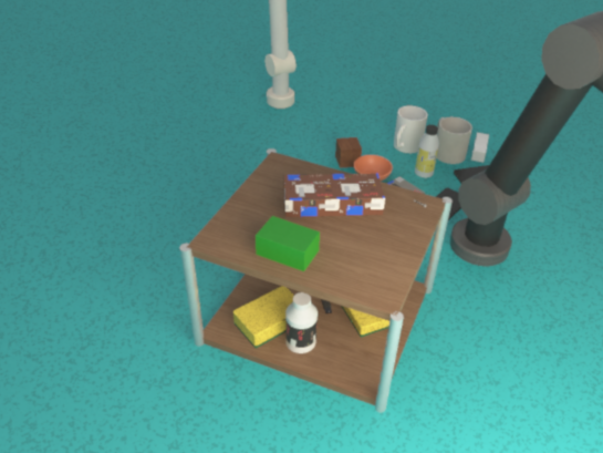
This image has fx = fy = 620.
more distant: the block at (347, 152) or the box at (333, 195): block
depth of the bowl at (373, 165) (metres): 1.56
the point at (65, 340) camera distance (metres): 1.14
